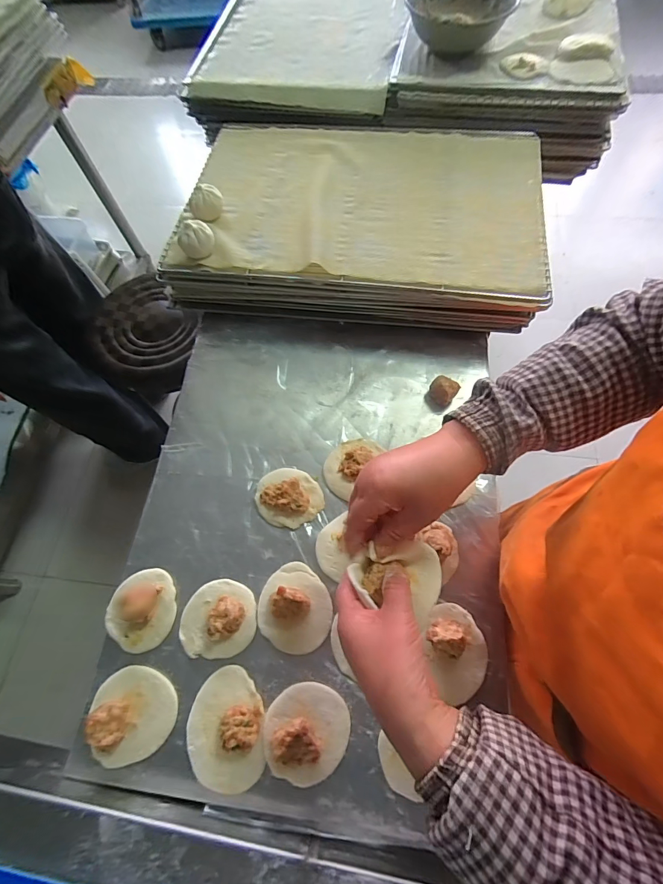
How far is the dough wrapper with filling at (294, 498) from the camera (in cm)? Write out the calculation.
Opposite edges: (254, 498), (324, 499)
True span: about 9.5 cm
Span in the image = sqrt((324 - 254)^2 + (499 - 498)^2) = 70 px
Focal length: about 380 px
Depth = focal length * true span / span in the image = 380 * 9.5 / 70 = 51.6 cm
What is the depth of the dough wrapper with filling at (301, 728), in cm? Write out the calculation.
Opposite edges: (307, 681), (307, 788)
True span: about 11.4 cm
Span in the image = 788 - 681 = 107 px
Depth = focal length * true span / span in the image = 380 * 11.4 / 107 = 40.5 cm
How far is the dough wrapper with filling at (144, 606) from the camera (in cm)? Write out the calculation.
Opposite edges: (140, 570), (140, 654)
True span: about 10.4 cm
Span in the image = 654 - 570 = 84 px
Depth = focal length * true span / span in the image = 380 * 10.4 / 84 = 47.0 cm
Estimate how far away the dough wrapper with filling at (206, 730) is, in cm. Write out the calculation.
Opposite edges: (225, 666), (229, 795)
True span: about 14.1 cm
Span in the image = sqrt((229 - 225)^2 + (795 - 666)^2) = 129 px
Depth = focal length * true span / span in the image = 380 * 14.1 / 129 = 41.5 cm
